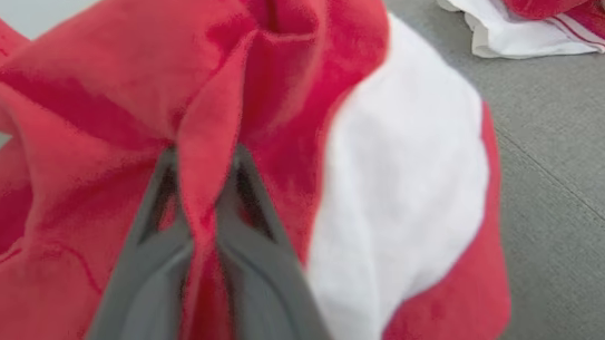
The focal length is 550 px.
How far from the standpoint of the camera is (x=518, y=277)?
43.6 cm

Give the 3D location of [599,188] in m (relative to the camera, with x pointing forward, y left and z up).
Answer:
(0.427, -0.205, -0.012)

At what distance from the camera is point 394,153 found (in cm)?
10.8

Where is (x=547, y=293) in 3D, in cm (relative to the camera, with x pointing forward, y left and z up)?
(42.7, -16.8, -8.5)

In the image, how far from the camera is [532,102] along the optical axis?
1.508 feet

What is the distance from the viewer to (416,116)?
0.372ft

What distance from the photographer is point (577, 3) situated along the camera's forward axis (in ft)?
1.54

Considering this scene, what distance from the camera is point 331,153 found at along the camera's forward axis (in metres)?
0.10

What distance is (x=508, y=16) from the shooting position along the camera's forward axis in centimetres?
49.9

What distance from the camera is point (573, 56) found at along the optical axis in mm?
498

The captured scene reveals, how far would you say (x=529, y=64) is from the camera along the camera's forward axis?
483 millimetres
